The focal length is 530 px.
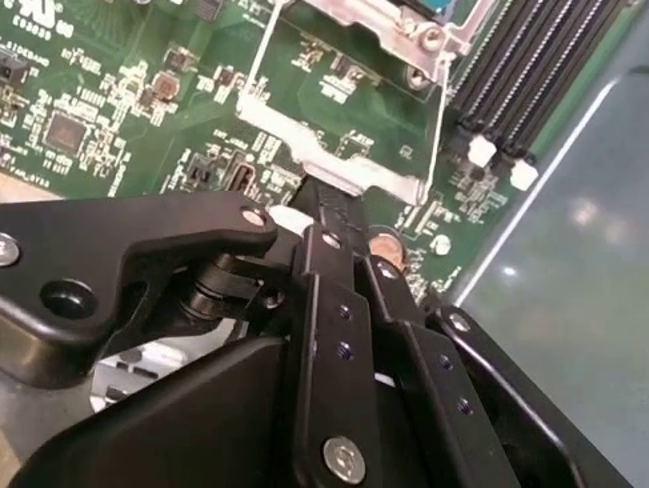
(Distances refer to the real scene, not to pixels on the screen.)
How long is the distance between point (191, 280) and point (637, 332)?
0.407ft

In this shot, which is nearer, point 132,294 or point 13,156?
point 132,294

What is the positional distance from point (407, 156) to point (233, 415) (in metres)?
0.147

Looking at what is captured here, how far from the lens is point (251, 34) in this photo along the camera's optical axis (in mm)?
172

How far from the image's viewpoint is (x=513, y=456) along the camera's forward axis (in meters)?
0.104

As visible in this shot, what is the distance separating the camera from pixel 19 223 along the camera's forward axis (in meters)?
0.073

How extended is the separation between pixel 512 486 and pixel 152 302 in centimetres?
6.7

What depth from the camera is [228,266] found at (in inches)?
4.14

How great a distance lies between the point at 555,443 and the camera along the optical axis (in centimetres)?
9.7

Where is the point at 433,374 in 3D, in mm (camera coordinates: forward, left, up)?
(92, -19, -22)

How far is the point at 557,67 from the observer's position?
19.4 centimetres

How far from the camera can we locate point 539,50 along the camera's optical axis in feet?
0.622

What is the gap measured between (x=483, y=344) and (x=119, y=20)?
0.144 meters

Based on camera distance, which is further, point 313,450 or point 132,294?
point 132,294

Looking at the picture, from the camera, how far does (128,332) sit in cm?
9.2

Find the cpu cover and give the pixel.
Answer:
(347,14)

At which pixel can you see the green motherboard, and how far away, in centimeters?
(121, 72), 16.9 centimeters

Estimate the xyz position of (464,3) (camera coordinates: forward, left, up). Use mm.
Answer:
(179, -48, 82)

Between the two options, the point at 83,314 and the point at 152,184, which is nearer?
the point at 83,314
